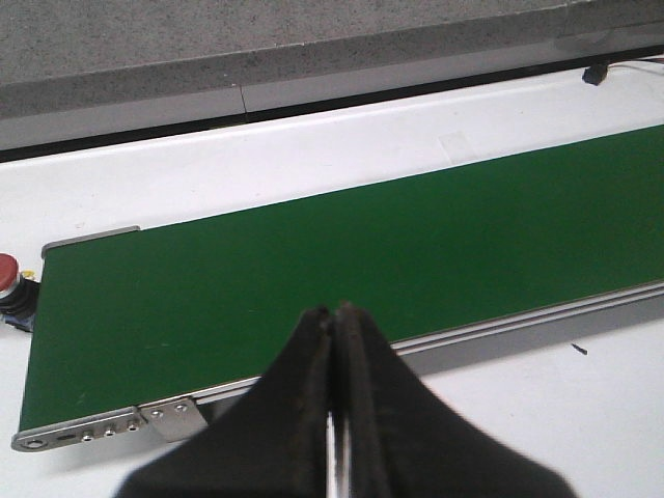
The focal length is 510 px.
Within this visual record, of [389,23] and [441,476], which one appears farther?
[389,23]

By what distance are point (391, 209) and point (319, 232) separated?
0.064 metres

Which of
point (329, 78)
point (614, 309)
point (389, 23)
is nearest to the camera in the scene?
point (614, 309)

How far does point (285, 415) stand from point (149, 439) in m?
0.362

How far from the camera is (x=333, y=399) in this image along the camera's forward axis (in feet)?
0.353

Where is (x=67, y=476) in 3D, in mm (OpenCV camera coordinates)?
(-191, 181, 369)

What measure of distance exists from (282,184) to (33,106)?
0.883 ft

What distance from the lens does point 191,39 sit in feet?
1.775

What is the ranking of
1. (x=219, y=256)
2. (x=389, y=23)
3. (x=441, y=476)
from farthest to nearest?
(x=389, y=23) → (x=219, y=256) → (x=441, y=476)

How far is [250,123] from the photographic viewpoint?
599 mm

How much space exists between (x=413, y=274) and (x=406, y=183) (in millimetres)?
93

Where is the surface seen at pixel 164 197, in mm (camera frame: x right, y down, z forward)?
(-176, -29, 533)

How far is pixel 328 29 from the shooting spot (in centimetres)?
54.4

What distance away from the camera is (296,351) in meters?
0.095

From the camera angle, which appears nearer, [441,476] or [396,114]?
[441,476]

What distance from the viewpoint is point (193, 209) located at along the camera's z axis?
522 mm

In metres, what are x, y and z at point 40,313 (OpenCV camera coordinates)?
(-0.214, 0.065, 0.376)

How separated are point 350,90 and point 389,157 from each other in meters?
0.106

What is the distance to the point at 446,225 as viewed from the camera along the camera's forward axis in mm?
407

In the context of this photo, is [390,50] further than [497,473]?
Yes

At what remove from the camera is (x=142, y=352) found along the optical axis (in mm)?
354

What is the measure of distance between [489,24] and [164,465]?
1.904 ft

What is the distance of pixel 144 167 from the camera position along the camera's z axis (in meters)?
0.562
